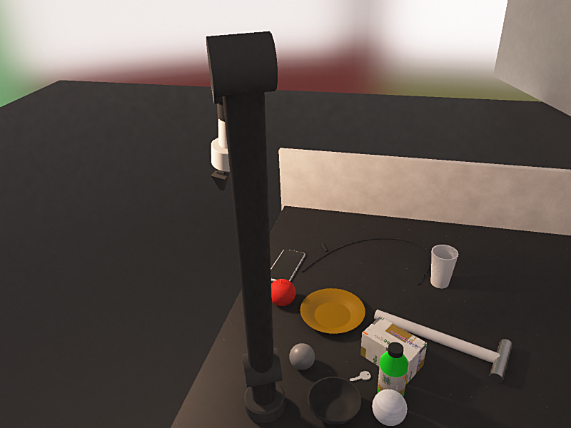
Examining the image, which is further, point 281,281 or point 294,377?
point 281,281

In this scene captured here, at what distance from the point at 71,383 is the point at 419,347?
175.3 centimetres

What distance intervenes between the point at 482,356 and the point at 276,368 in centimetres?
47.9

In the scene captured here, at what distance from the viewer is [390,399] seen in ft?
3.011

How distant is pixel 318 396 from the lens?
994 mm

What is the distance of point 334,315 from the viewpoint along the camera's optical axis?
1.202m

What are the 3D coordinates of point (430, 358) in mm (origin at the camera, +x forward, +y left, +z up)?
(1081, -326, -326)

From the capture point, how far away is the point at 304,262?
4.578 ft

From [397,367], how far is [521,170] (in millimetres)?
781

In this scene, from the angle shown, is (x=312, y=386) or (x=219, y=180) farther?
(x=219, y=180)

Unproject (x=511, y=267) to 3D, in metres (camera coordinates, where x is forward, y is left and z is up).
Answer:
(1.340, -0.631, -0.151)

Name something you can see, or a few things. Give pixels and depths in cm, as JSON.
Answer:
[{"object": "phone", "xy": [286, 265], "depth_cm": 137.7}, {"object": "bowl", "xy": [334, 400], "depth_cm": 99.2}, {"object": "ball", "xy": [390, 407], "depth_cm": 90.9}, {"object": "bottle", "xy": [393, 369], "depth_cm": 94.0}]

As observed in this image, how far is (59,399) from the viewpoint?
2.080m

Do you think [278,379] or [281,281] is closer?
[278,379]

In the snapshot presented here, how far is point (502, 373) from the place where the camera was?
101.0cm

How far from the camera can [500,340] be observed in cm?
109.3

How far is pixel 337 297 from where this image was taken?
4.093ft

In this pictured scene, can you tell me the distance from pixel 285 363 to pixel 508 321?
556mm
